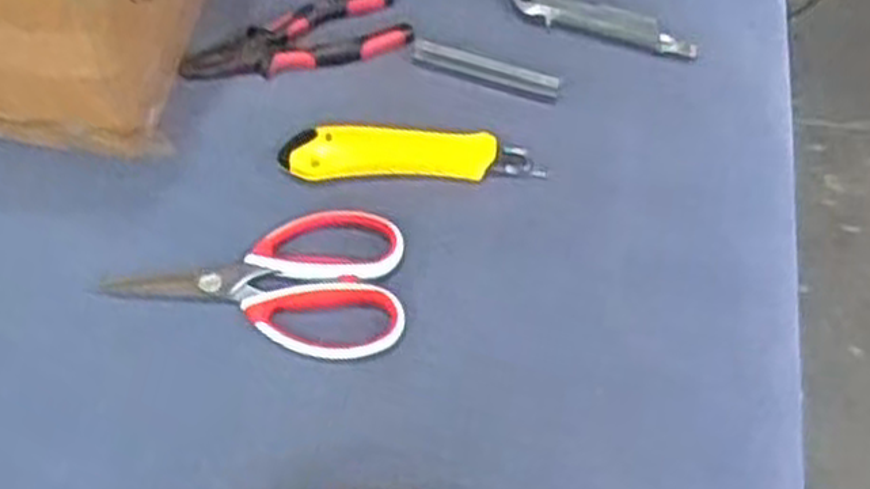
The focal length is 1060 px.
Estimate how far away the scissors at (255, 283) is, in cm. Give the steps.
Edges: (97, 289), (391, 291)
Real span across the view ≈ 17.8 cm
Span in the image = sqrt((391 - 97)^2 + (291 - 289)^2) = 294 px
Depth = focal length * real span / span in the image = 1060 * 17.8 / 294 = 64.2 cm
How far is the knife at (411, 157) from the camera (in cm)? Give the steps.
Edges: (277, 154), (527, 154)
Real span across the view ≈ 16.4 cm
Span in the image = 527 - 277 = 250 px
Depth = focal length * real span / span in the image = 1060 * 16.4 / 250 = 69.5 cm
